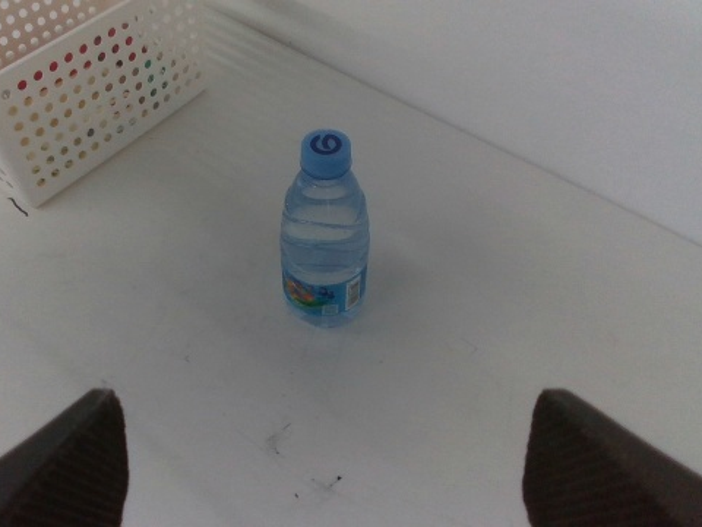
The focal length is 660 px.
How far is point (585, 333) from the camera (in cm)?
52.6
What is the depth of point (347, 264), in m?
0.46
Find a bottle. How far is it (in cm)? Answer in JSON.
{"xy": [325, 233], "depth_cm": 44.0}
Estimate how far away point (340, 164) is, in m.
0.40
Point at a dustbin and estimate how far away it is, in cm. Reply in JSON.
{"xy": [43, 90], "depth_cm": 53.9}
